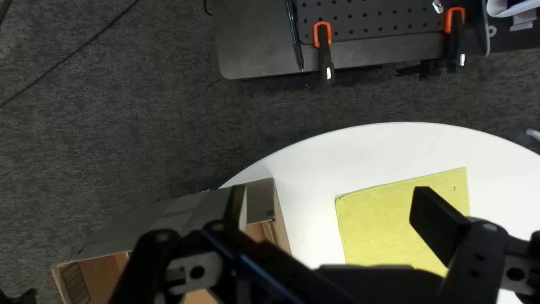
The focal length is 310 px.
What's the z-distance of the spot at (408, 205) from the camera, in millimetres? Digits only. 741
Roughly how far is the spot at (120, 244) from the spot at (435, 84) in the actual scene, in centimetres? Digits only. 144.9
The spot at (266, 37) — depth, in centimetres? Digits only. 56.2
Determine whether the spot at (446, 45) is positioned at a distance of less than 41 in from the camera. yes
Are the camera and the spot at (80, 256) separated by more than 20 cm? yes
